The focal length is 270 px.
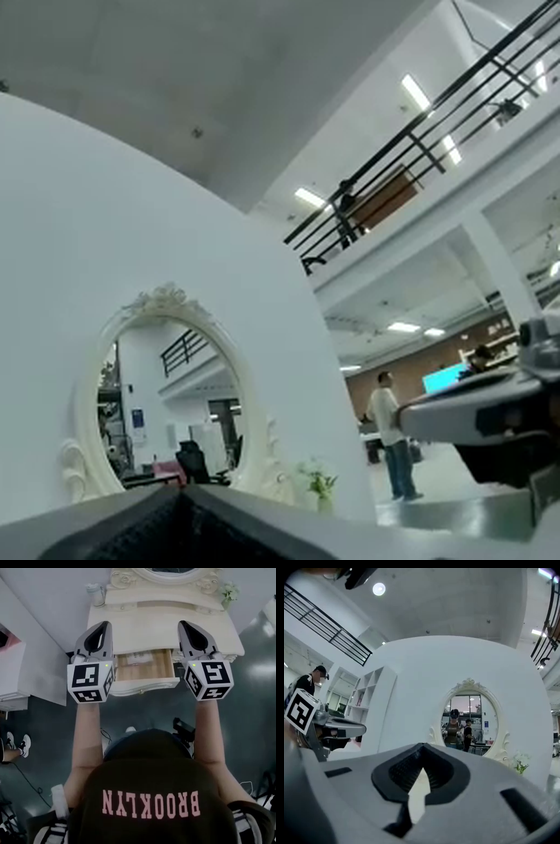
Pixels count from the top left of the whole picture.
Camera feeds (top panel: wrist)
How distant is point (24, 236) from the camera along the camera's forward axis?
0.598 meters

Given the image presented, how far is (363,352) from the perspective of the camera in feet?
23.513

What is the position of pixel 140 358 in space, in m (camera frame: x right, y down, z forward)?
(-0.372, 0.206, 0.652)

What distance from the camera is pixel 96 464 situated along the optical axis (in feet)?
1.278

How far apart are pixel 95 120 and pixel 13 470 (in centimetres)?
494.4

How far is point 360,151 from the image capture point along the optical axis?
17.395ft

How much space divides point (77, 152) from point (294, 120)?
4.476m

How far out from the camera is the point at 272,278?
1343 millimetres

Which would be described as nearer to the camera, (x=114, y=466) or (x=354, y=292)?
(x=114, y=466)

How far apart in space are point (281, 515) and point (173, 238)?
107.5cm

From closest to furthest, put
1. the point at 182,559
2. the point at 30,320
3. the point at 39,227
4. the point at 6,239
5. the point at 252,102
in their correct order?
the point at 182,559 < the point at 30,320 < the point at 6,239 < the point at 39,227 < the point at 252,102

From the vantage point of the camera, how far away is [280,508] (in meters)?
0.074

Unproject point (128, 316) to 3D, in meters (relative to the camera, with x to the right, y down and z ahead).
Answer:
(-0.397, 0.085, 0.644)

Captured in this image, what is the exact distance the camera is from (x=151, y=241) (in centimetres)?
93.6

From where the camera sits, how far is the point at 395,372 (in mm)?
7760

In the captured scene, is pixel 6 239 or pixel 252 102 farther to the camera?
pixel 252 102

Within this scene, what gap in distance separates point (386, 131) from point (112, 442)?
5.995 metres
